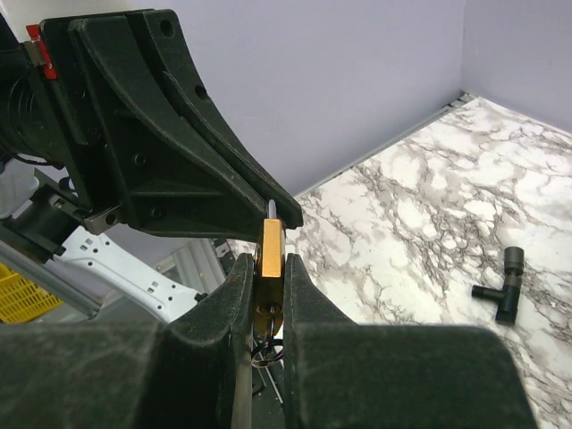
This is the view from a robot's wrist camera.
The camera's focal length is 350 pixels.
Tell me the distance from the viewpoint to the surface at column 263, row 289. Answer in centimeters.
12.0 cm
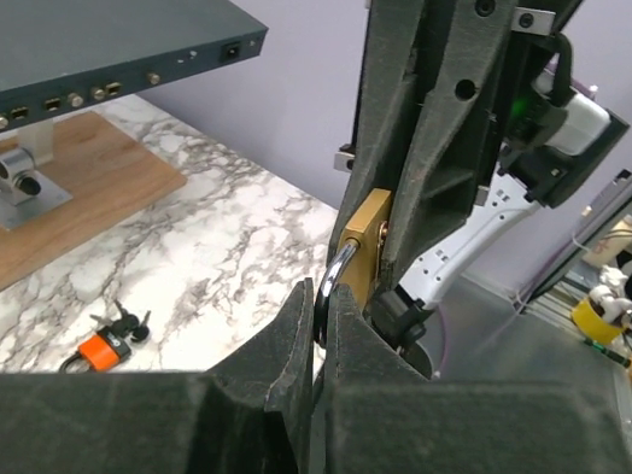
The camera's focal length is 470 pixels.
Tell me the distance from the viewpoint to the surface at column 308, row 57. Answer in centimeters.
81.8 cm
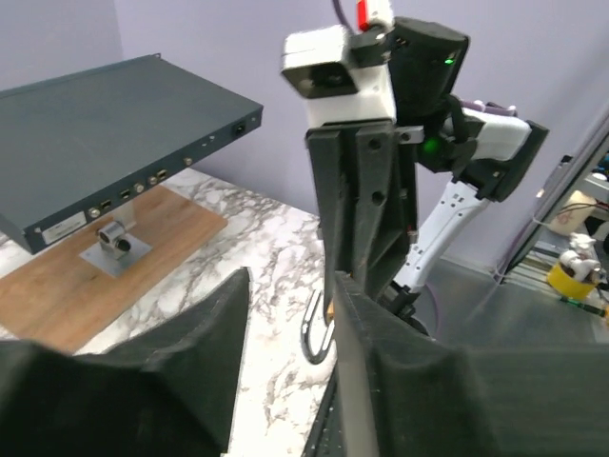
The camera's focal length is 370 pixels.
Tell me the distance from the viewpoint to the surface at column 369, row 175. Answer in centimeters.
23.4 cm
